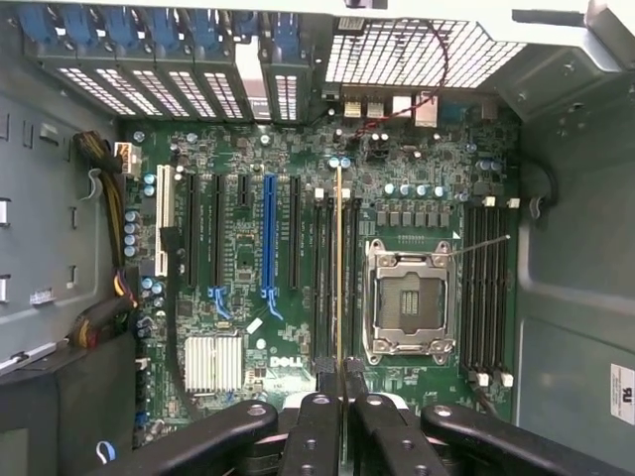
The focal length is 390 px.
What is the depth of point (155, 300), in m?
0.31
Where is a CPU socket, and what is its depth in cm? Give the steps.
Location: (409, 287)
Opposite edges: (409, 252), (409, 354)
Size in pixels = 354 - 252 = 102 px
Physical size: about 8.3 cm
Depth = focal length * physical size / size in pixels = 390 * 8.3 / 102 = 31.7 cm
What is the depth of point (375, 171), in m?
0.32
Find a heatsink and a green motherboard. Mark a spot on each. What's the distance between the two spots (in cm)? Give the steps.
Heatsink: at (212, 357), depth: about 30.8 cm
Green motherboard: at (254, 187), depth: about 31.5 cm
Gap in the image plane: about 13.9 cm
Depth gap = 31.5 - 30.8 = 0.7 cm
Total distance = sqrt(gap in the image plane^2 + depth gap^2) = sqrt(13.9^2 + 0.7^2) = 13.9 cm
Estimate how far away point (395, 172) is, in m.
0.32
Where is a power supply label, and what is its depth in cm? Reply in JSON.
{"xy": [622, 377], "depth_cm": 22.2}
